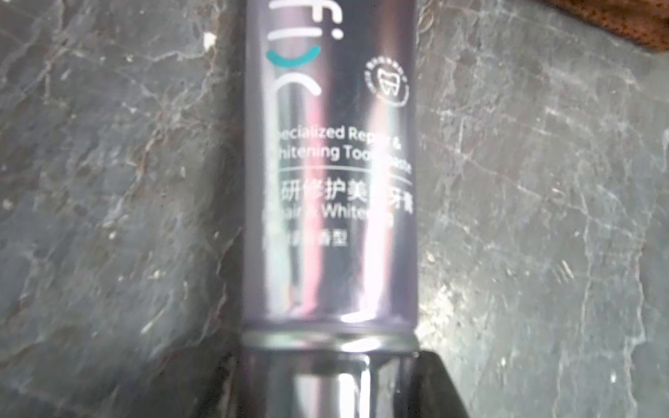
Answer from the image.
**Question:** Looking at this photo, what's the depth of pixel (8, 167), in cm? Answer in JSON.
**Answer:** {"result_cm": 9.6}

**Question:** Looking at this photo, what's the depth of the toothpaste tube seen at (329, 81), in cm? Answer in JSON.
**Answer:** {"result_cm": 9.7}

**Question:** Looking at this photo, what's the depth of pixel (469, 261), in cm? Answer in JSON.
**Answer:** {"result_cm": 12.4}

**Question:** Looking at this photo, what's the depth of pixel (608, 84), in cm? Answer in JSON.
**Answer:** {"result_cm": 14.6}

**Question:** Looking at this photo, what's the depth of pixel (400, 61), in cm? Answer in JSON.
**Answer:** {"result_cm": 10.6}

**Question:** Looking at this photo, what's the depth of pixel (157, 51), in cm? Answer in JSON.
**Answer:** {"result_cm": 10.7}

